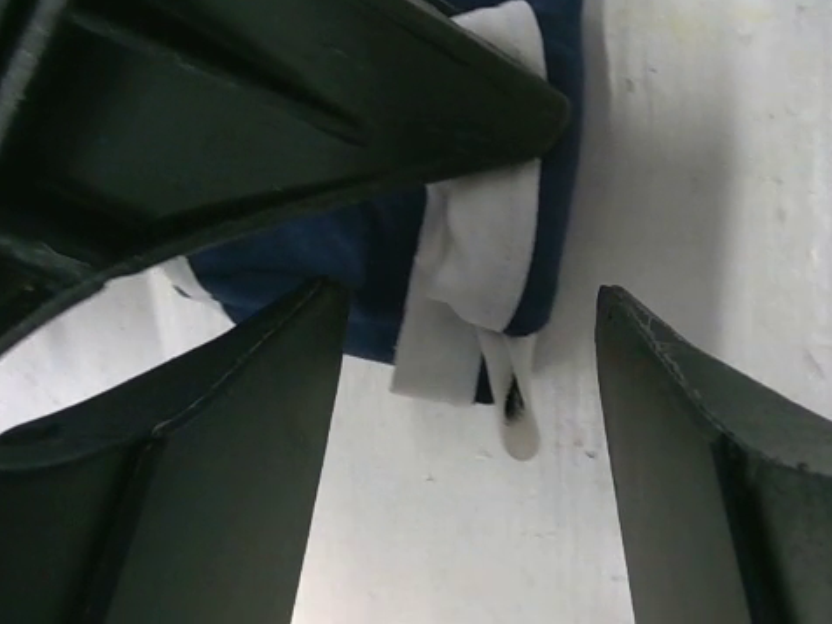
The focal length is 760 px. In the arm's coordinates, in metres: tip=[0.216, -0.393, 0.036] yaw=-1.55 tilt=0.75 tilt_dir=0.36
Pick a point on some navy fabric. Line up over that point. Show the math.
Navy fabric: at (355, 243)
Going straight down, the gripper lands at: (466, 300)
Offset right in the picture ≈ -0.031 m
Offset up in the picture ≈ 0.007 m
Picture right, in the arm's axes = (cos(yaw), sin(yaw)) = (cos(-1.55), sin(-1.55)) = (0.021, -1.000)
Picture up, in the arm's axes = (-sin(yaw), cos(yaw)) = (1.000, 0.021)
Move = offset right × picture right + offset up × picture up = -0.031 × (0.021, -1.000) + 0.007 × (1.000, 0.021) = (0.006, 0.031) m
New position = tip + move = (0.216, -0.393) + (0.006, 0.031) = (0.222, -0.362) m
Distance to move = √(0.006² + 0.031²) = 0.032 m
Lined up already (within 0.02 m)? 0.032 ≥ 0.02, so no
